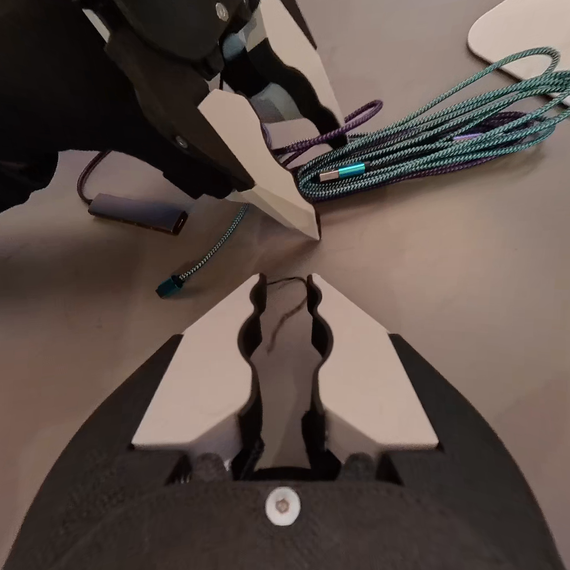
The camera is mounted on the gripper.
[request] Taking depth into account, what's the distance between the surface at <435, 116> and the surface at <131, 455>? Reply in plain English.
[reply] The estimated distance from the surface at <131, 455> to the surface at <435, 116> is 22.8 centimeters.
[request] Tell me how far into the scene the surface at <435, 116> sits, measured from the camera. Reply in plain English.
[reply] The scene depth at the surface at <435, 116> is 18.8 centimeters.
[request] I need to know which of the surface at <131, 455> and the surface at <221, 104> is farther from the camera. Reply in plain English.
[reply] Ranking the surface at <131, 455> and the surface at <221, 104> by depth, the farther comes out as the surface at <221, 104>.
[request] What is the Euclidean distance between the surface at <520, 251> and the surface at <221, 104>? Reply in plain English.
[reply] The straight-line distance between the surface at <520, 251> and the surface at <221, 104> is 17.3 centimeters.
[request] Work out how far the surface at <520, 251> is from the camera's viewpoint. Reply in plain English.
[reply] The distance between the lens and the surface at <520, 251> is 16.3 centimeters.
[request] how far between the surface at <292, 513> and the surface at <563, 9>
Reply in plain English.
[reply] The surface at <292, 513> and the surface at <563, 9> are 34.5 centimeters apart.
